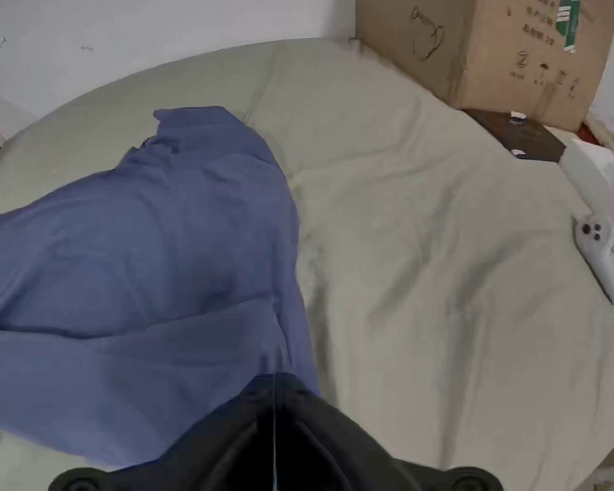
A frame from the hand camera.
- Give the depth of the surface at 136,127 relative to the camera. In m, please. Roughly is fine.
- 0.43 m
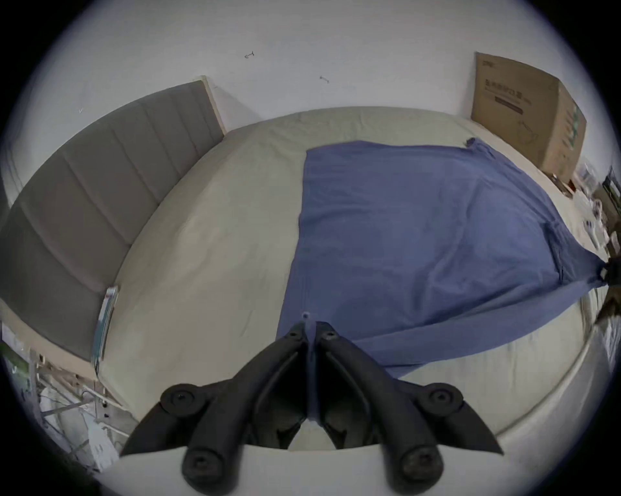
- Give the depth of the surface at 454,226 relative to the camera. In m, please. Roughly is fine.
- 0.21 m
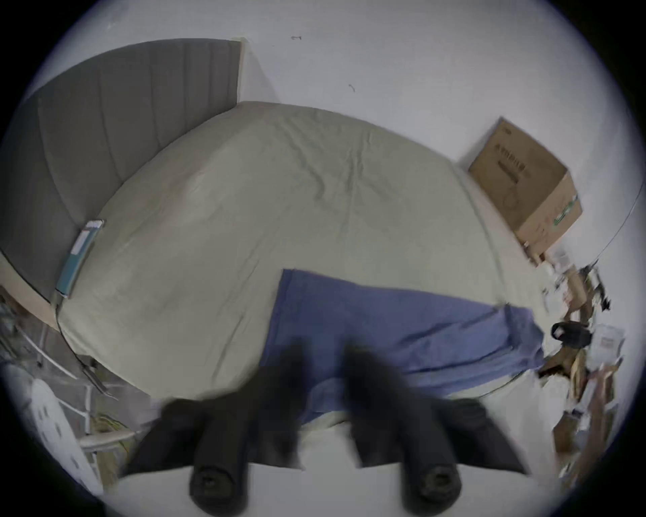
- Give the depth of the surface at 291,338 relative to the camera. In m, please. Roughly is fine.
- 0.20 m
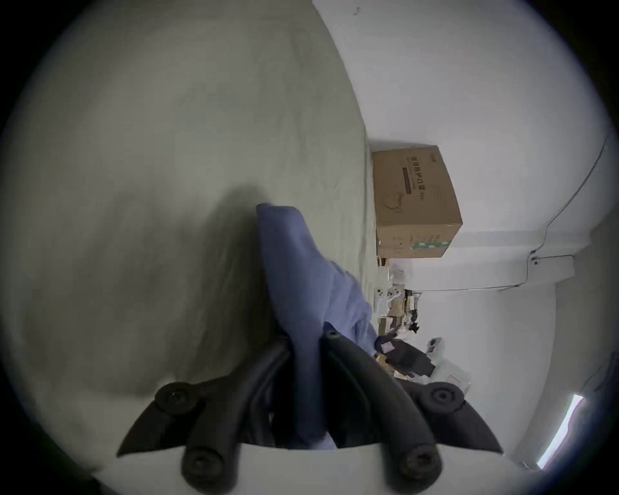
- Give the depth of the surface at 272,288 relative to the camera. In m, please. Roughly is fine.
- 0.10 m
